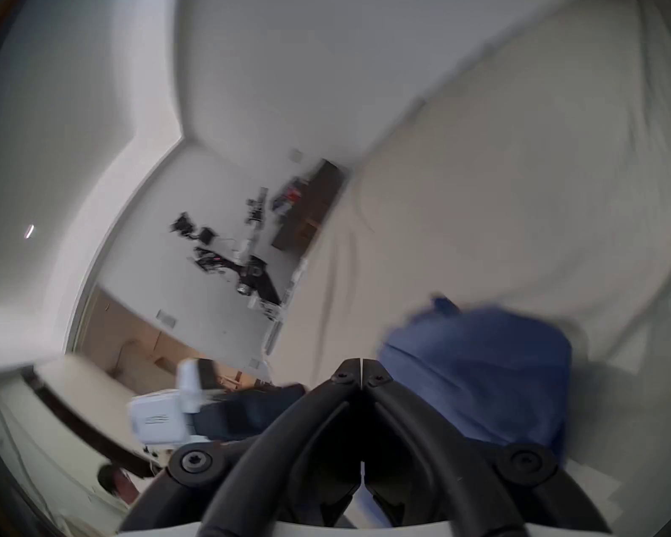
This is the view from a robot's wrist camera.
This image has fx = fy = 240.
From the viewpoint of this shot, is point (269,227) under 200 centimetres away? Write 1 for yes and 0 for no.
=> 0
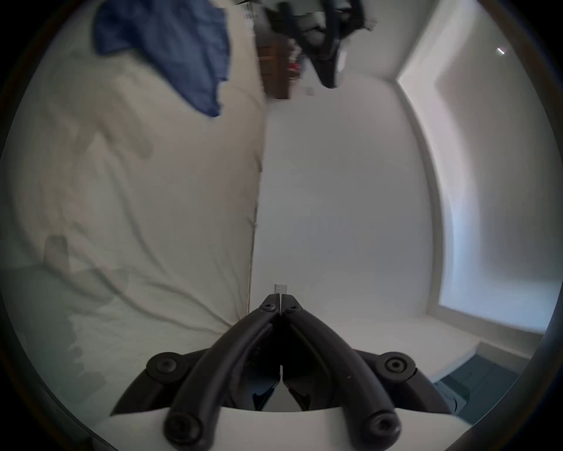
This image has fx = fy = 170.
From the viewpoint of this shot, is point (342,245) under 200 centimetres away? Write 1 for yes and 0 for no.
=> 1
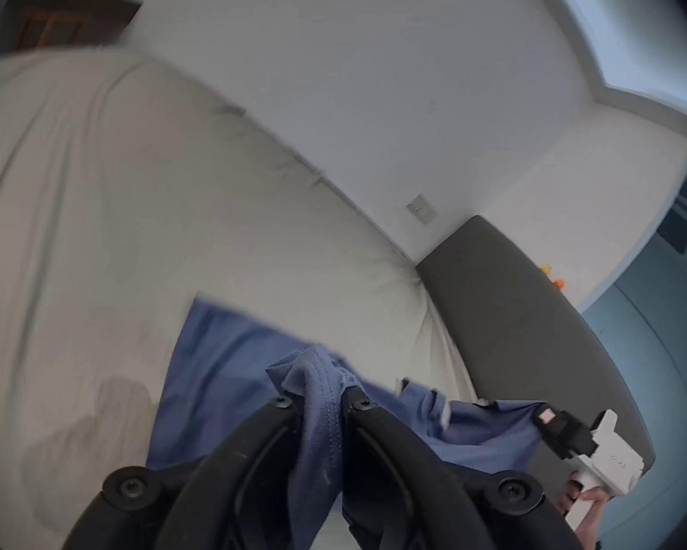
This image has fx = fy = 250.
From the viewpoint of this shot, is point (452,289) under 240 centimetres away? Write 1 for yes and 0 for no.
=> 1
